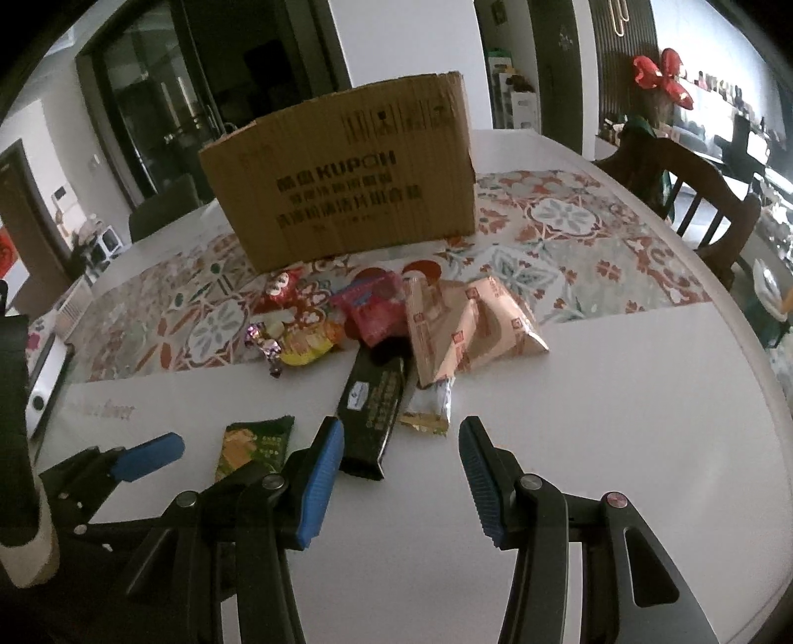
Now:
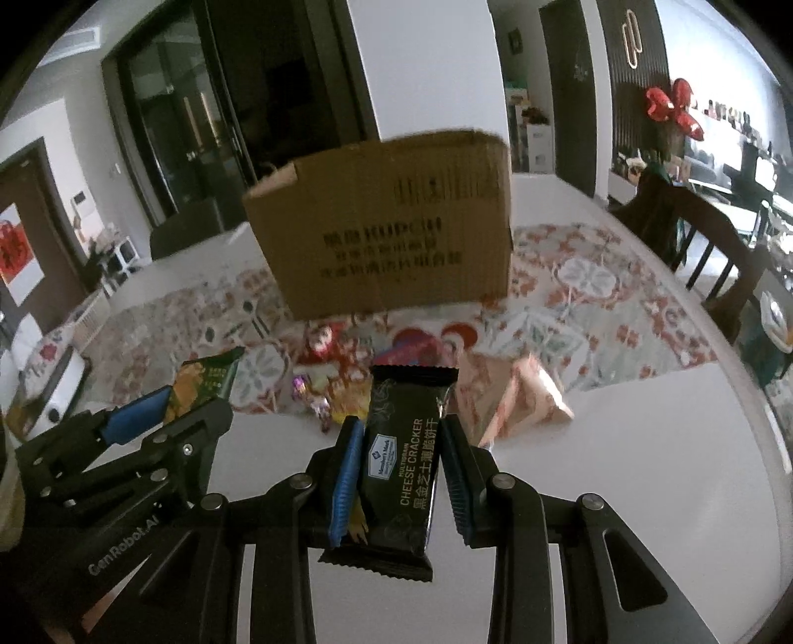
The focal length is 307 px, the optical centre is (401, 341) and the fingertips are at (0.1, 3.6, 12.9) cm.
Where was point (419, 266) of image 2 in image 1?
[376, 204]
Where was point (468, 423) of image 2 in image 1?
[421, 355]
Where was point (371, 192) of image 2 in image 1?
[320, 131]
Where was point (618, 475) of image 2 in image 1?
[604, 415]
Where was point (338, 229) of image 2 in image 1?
[291, 172]
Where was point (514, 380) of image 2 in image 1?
[472, 302]
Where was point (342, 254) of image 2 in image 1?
[296, 196]
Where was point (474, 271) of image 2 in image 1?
[435, 206]
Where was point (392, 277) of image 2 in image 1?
[349, 216]
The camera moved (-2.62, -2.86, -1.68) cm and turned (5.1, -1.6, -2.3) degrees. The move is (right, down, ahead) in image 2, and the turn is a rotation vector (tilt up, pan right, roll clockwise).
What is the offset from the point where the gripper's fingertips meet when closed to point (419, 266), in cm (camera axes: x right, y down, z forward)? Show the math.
In image 1: (376, 204)
Lens distortion: too large to triangulate
Estimated depth ≈ 26.9 cm
Right of the camera = (x - centre x) · depth / focal length = (419 - 401) · 26.9 / 307 = 1.6 cm
Down from the camera = (y - centre y) · depth / focal length = (266 - 341) · 26.9 / 307 = -6.6 cm
From the fingertips = (right, down, depth) - fingertips = (1.6, -6.6, 26.9) - (0.1, 3.6, 12.9) = (1.5, -10.2, 14.0) cm
Would closing now pinch that exact spot? no
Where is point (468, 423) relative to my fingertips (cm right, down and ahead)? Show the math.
In image 1: (421, 355)
Lens distortion: too large to triangulate
Estimated depth ≈ 18.2 cm
Right of the camera ≈ 4.1 cm
Down from the camera ≈ 5.1 cm
From the fingertips = (right, down, depth) - fingertips = (4.1, 5.1, 18.2) - (0.1, 3.6, 12.9) = (4.0, 1.5, 5.3) cm
Would closing now pinch that exact spot? no
